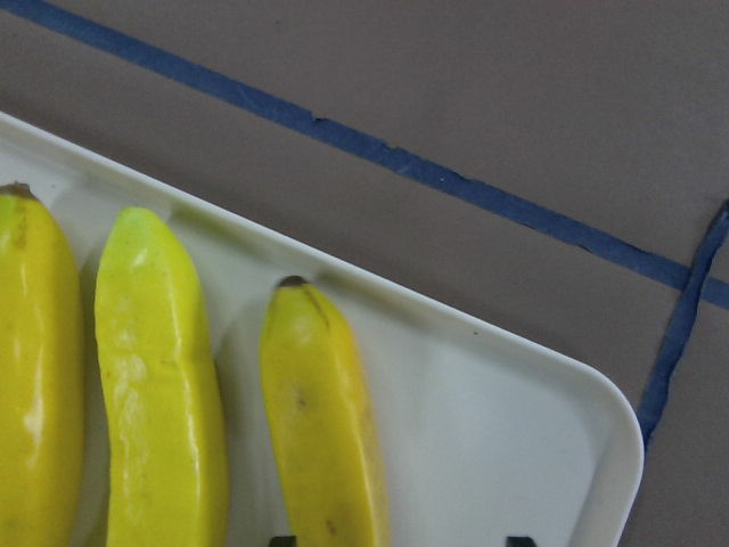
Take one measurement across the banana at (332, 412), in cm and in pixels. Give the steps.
Actual span ≈ 3.4 cm
Edges: (269, 424), (370, 405)
Span in the image = sqrt((370 - 269)^2 + (424 - 405)^2) = 103 px
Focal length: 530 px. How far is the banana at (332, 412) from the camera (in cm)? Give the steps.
Distance from the camera = focal length * actual span / span in the image = 530 * 3.4 / 103 = 17.5 cm
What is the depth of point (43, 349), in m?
0.173
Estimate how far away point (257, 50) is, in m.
0.214
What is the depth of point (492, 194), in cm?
21.0
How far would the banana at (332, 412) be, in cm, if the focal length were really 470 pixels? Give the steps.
Distance from the camera = focal length * actual span / span in the image = 470 * 3.4 / 103 = 15.5 cm
